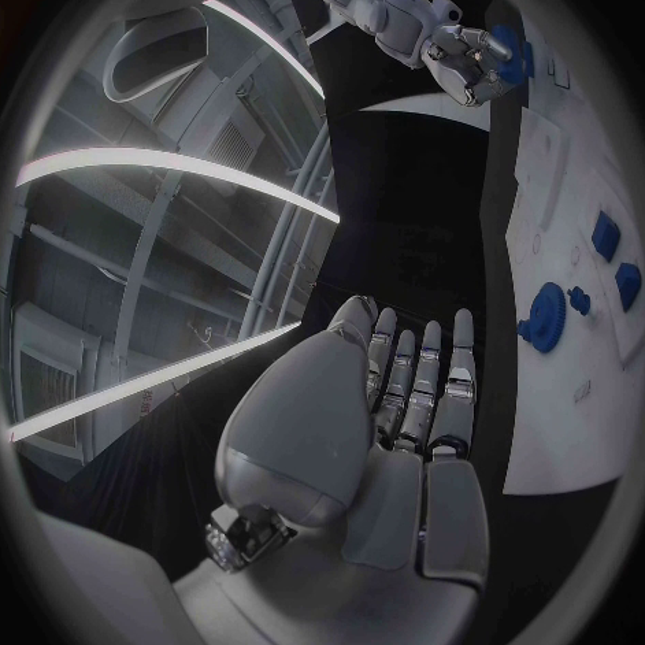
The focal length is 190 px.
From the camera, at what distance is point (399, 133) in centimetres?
90.6

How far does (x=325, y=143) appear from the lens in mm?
2372

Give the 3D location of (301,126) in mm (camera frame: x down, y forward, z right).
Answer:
(-2585, 2416, -343)

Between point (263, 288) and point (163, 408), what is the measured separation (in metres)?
1.72

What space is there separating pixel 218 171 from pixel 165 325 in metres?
1.64

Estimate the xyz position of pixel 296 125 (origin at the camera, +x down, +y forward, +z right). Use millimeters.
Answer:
(-2556, 2356, -425)

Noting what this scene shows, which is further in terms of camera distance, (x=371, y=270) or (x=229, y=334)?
(x=229, y=334)

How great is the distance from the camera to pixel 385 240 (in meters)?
1.50

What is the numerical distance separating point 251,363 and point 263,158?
2470 mm

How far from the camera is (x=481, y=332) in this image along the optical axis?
2.759ft

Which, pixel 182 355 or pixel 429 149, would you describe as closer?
pixel 429 149

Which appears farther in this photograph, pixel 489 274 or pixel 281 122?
pixel 281 122

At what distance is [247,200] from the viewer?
223.4cm

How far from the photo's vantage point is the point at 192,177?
5.274 feet

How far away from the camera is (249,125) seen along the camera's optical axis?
1.97m

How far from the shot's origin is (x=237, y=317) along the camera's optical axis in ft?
8.04

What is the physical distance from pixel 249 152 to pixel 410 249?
2.40 m

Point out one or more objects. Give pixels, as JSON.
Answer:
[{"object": "palm", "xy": [385, 515]}]
